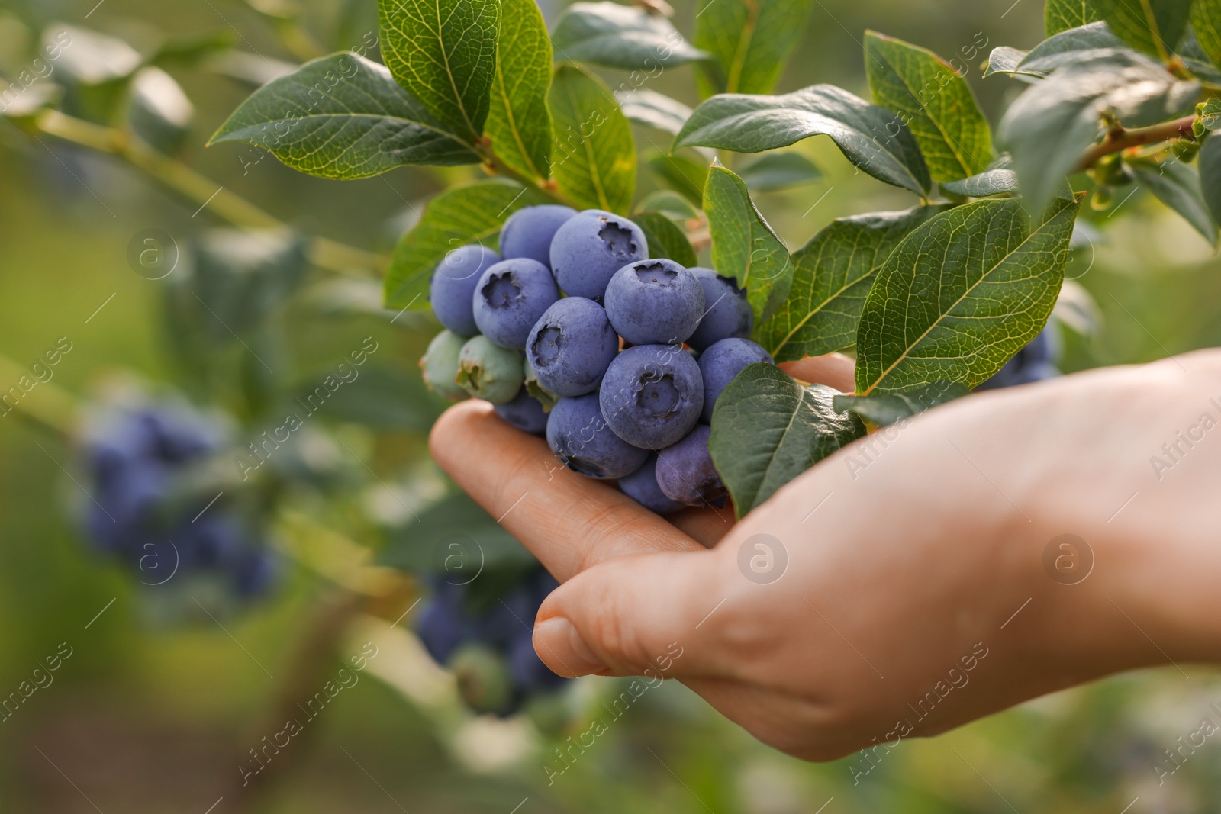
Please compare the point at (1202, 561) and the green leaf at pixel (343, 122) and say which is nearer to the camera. The point at (1202, 561) is nearer the lens.
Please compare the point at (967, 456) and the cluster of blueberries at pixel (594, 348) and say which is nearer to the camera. The point at (967, 456) is nearer the lens.
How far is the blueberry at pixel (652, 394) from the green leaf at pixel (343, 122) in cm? Close to 6.7 centimetres.
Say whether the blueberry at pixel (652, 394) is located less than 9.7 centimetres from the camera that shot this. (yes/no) No
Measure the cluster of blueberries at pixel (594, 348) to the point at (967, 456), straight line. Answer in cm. Around 5.8 centimetres.
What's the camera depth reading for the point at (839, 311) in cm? Maybe 16.0 centimetres.
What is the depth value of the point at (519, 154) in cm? About 17.7 centimetres.
